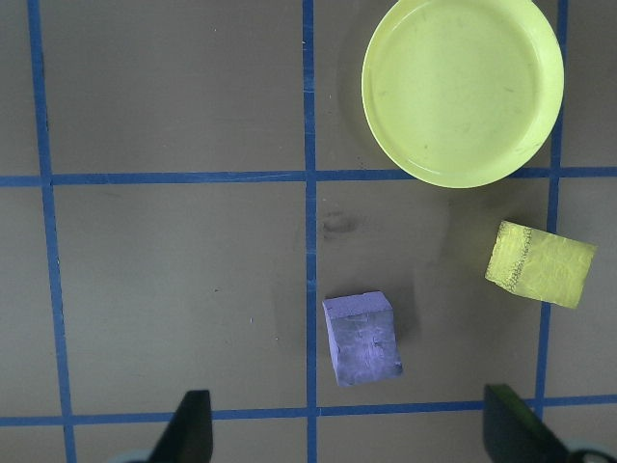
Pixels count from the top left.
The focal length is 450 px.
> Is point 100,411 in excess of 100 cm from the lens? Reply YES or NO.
NO
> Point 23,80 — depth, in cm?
~39.3 cm
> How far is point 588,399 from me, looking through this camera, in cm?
~46.5 cm
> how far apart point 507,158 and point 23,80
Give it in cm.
~44.3 cm
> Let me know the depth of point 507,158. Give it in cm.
~41.3 cm
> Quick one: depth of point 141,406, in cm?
~44.2 cm
